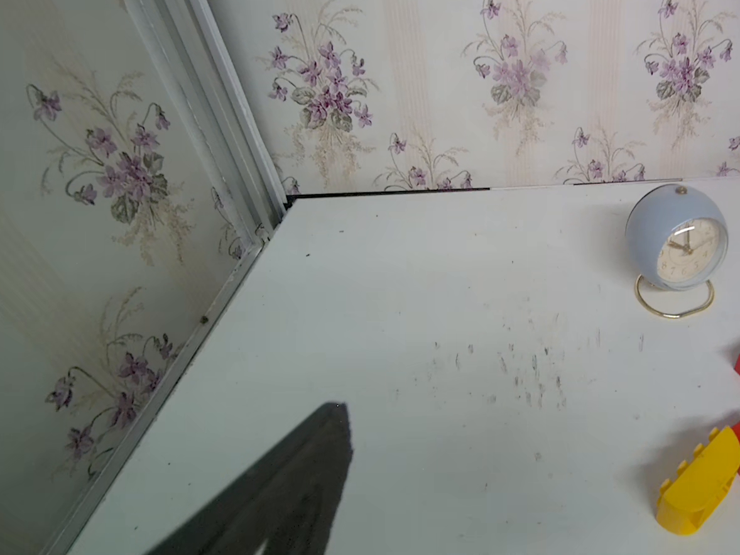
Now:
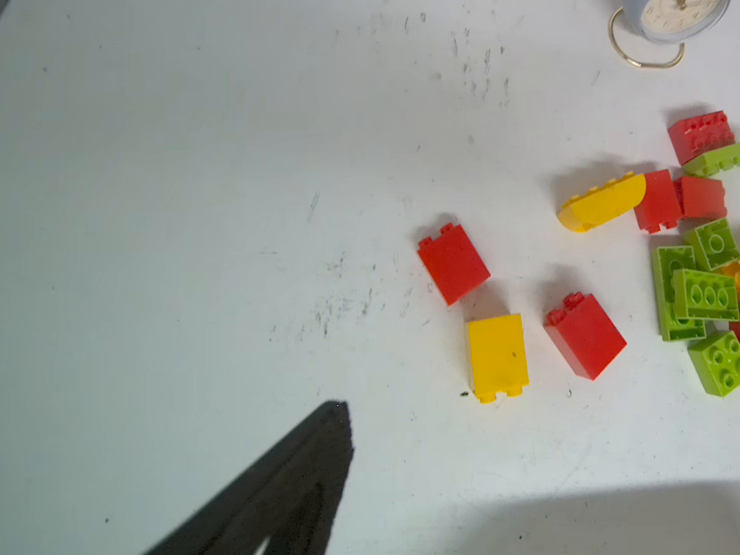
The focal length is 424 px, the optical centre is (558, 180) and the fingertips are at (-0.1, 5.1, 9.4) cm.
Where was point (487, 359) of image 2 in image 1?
out of view
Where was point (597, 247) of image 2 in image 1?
[719, 545]
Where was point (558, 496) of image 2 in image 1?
out of view
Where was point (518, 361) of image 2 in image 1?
out of view
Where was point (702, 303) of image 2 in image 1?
out of view
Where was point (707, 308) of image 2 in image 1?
out of view
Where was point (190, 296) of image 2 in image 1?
out of view
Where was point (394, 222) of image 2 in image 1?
out of view
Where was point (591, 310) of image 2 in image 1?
out of view
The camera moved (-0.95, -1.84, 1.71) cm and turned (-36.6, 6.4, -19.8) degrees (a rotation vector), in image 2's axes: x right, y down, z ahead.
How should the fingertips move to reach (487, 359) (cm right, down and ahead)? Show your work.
In image 1: out of view, so can't triangulate
Depth by eye ~ 24.7 cm
Right of the camera ~ -4.1 cm
Down from the camera ~ 9.7 cm
Offset = (right, down, depth) - fingertips = (-4.1, 9.7, 24.7) - (-0.1, 5.1, 9.4) = (-4.0, 4.6, 15.3) cm
Between the fingers? no
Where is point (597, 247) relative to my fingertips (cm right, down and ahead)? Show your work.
In image 1: (719, 545)
Lens distortion: small, but non-square pixels can throw off triangulation
Depth by eye ~ 32.1 cm
Right of the camera ~ 2.9 cm
Down from the camera ~ 4.7 cm
Offset = (right, down, depth) - fingertips = (2.9, 4.7, 32.1) - (-0.1, 5.1, 9.4) = (3.0, -0.4, 22.7) cm
Between the fingers? no
